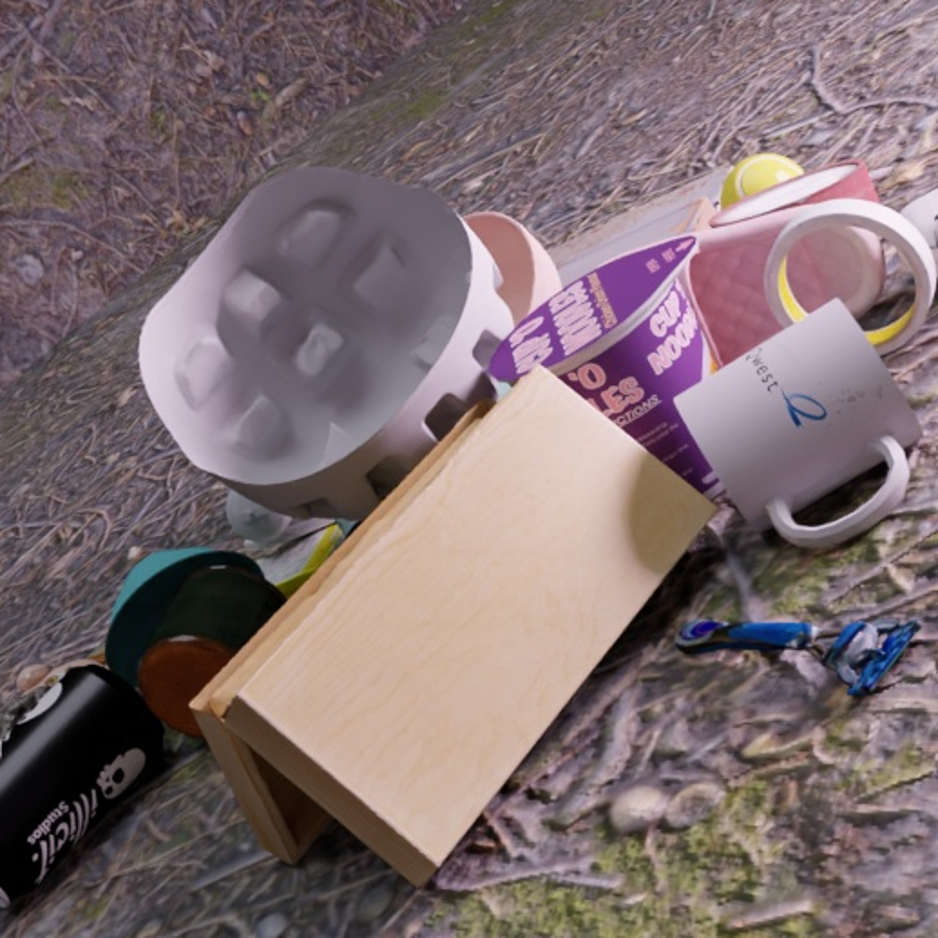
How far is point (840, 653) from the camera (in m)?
0.741
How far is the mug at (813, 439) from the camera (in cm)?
83.7
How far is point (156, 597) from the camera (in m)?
1.115
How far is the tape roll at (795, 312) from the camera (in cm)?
94.2
